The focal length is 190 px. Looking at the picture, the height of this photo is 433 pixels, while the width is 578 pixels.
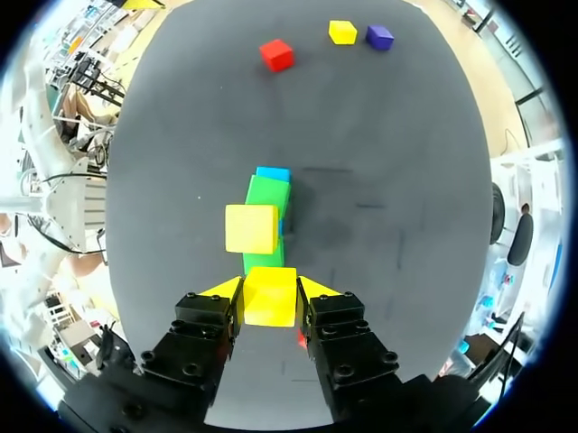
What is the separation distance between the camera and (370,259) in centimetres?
19.0

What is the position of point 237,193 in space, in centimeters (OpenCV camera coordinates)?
(-4.4, -1.9, 20.8)

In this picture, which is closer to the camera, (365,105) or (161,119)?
(365,105)

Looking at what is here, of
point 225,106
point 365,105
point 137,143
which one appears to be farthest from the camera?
point 137,143

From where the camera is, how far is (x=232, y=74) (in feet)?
0.680

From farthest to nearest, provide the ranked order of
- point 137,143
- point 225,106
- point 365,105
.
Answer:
point 137,143, point 225,106, point 365,105

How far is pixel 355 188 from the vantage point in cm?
19.1

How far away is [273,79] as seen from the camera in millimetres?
201

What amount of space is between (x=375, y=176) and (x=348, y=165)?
0.033 meters

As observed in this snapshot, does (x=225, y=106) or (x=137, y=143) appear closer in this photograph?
(x=225, y=106)

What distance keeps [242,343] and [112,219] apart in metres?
0.293

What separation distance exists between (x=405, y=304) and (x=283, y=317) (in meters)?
0.192

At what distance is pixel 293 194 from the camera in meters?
0.200

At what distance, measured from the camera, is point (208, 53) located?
212mm

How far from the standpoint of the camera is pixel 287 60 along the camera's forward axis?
18.4 centimetres

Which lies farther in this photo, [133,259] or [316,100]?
[133,259]

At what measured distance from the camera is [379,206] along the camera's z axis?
0.616 feet

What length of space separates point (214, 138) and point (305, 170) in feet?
0.380

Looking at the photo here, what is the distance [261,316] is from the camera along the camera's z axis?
0.098 meters

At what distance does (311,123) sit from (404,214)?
0.149 m

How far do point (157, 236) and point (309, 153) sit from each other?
223mm

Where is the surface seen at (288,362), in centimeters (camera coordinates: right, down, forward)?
(1.6, 21.3, 20.4)

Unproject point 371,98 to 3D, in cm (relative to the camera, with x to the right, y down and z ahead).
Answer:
(11.7, -13.8, 18.5)
